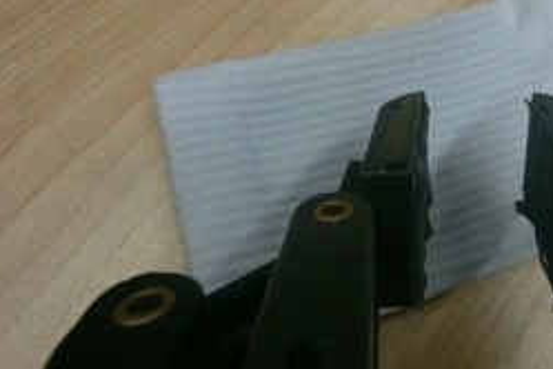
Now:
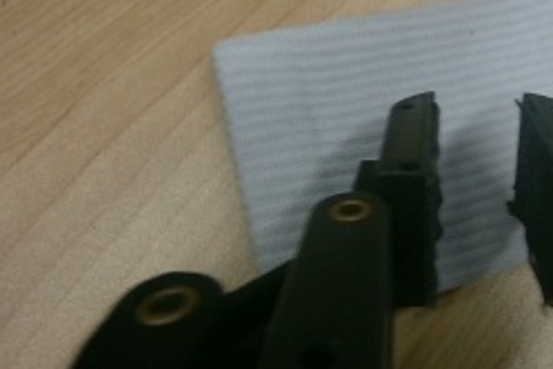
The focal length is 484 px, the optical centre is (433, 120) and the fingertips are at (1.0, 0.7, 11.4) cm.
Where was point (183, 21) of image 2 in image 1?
[127, 55]
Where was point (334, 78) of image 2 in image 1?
[275, 109]
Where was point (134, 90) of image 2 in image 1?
[76, 125]
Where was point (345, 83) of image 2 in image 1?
[286, 114]
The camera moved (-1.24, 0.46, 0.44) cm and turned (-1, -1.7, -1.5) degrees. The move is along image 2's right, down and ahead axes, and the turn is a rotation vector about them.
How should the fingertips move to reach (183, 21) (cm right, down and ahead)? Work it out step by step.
In image 1: (127, 55)
Lens distortion: small
With the camera's turn undone = (127, 55) rotated by (1, 1.7, 1.5) degrees = (148, 40)
Parallax in x = 148 − 183 = -35 px
Pixels from centre = 148 − 433 = -285 px
Depth = (focal length × move right − pixels from centre × move ahead) ÷ parallax = (484 × (-1.24) − (-285) × 0.44) ÷ (-35) = (-600.16 − (-125.4)) ÷ (-35) = -474.76 ÷ (-35) = 13.6 cm
Right of the camera = (x − centre x) × depth ÷ focal length = (183 − 433) × 13.6 ÷ 484 = -7.0 cm
Down from the camera = (y − centre y) × depth ÷ focal length = (21 − 120) × 13.6 ÷ 484 = -2.8 cm
Offset = (right, down, depth) − fingertips = (-7.0, -2.8, 13.6) − (1.0, 0.7, 11.4) = (-8.0, -3.5, 2.2) cm
Between the fingers? no
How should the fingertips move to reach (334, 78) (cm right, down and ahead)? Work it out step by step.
In image 1: (275, 109)
Lens distortion: small
With the camera's turn undone = (275, 109) rotated by (1, 1.7, 1.5) degrees = (291, 97)
Parallax in x = 291 − 334 = -43 px
Pixels from centre = 291 − 433 = -142 px
Depth = (focal length × move right − pixels from centre × move ahead) ÷ parallax = (484 × (-1.24) − (-142) × 0.44) ÷ (-43) = (-600.16 − (-62.48)) ÷ (-43) = -537.68 ÷ (-43) = 12.5 cm
Right of the camera = (x − centre x) × depth ÷ focal length = (334 − 433) × 12.5 ÷ 484 = -2.6 cm
Down from the camera = (y − centre y) × depth ÷ focal length = (78 − 120) × 12.5 ÷ 484 = -1.1 cm
Offset = (right, down, depth) − fingertips = (-2.6, -1.1, 12.5) − (1.0, 0.7, 11.4) = (-3.6, -1.8, 1.1) cm
Between the fingers? no
